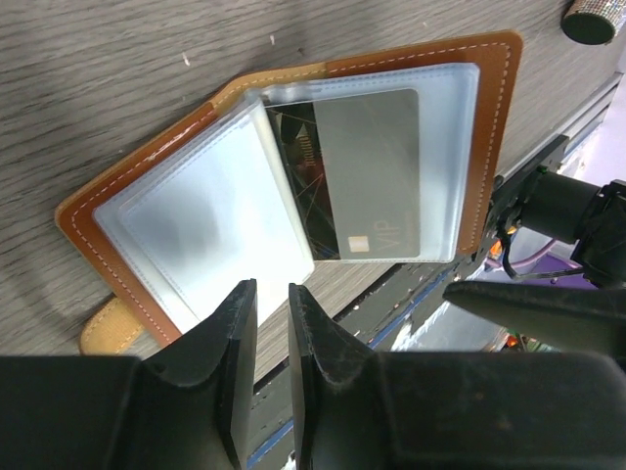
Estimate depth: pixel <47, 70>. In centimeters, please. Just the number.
10

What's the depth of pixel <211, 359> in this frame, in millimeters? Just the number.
76

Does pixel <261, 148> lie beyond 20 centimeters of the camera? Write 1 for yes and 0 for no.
0

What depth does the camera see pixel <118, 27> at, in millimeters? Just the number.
104

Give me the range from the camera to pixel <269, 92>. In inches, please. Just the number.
5

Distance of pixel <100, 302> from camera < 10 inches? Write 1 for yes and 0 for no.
1

